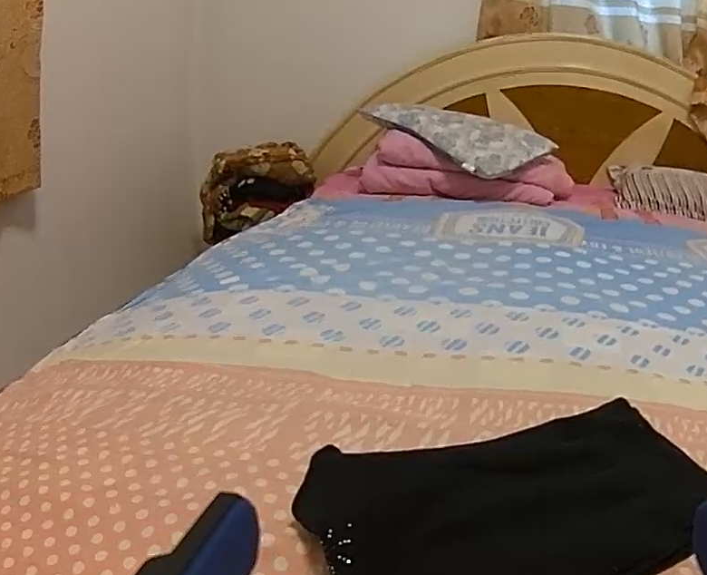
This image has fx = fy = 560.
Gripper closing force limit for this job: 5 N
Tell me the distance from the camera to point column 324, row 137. 203.8 centimeters.
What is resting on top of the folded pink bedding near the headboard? A grey and white patterned pillow
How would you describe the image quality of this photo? The scene is evenly lit and clear enough to make out, though fine details look a bit soft.
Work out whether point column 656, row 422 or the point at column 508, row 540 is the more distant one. Point column 656, row 422.
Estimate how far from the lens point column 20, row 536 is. 32.7 centimeters.
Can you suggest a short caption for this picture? Dark garment laid out on a patterned bed
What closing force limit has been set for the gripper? The gripper's closing force limit is 5 N.
